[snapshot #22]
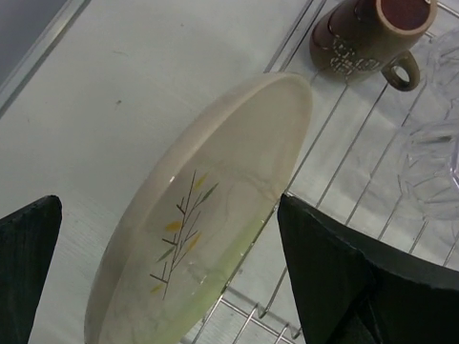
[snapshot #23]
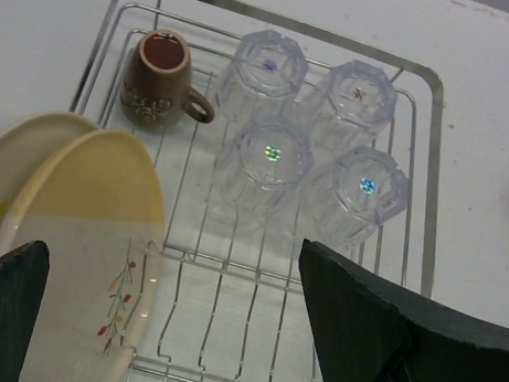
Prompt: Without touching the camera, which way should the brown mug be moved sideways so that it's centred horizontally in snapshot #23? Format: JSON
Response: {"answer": "right"}

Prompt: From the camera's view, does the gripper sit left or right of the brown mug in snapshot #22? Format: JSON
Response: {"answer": "left"}

